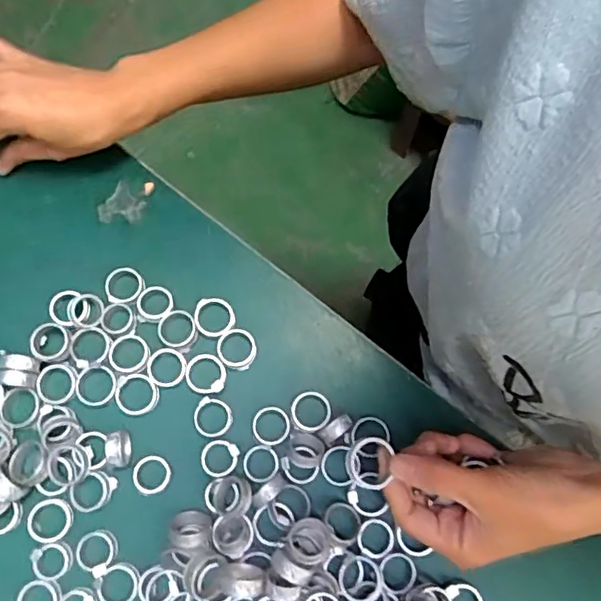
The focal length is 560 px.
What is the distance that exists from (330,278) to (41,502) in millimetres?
855

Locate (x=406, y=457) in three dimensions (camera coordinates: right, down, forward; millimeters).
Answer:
(59, 88, 316)

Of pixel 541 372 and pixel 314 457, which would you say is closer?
pixel 541 372

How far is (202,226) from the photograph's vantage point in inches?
16.91

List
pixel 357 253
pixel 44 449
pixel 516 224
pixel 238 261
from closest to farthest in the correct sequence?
pixel 516 224 → pixel 44 449 → pixel 238 261 → pixel 357 253

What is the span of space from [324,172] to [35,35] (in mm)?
742

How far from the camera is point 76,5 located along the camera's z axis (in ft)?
4.402

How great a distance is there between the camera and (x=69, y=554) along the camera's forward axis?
0.364 metres

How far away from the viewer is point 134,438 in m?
0.382

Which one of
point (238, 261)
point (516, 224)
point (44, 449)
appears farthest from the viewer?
point (238, 261)

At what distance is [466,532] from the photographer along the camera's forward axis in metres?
0.308

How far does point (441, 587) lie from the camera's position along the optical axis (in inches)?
14.44

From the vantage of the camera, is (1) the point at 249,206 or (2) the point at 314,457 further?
(1) the point at 249,206

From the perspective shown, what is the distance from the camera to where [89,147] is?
0.401m

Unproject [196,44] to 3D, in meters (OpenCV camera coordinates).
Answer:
(-0.074, -0.181, 0.399)

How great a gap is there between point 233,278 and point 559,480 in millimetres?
247

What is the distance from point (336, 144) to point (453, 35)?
0.997 metres

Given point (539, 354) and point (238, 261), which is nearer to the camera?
point (539, 354)

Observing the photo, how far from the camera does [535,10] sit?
212mm

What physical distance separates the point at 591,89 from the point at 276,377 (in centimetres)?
26.3

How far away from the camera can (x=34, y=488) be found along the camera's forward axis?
371 millimetres

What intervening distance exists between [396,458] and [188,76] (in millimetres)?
292

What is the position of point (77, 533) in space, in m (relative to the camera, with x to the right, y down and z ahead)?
(-0.144, 0.150, 0.367)
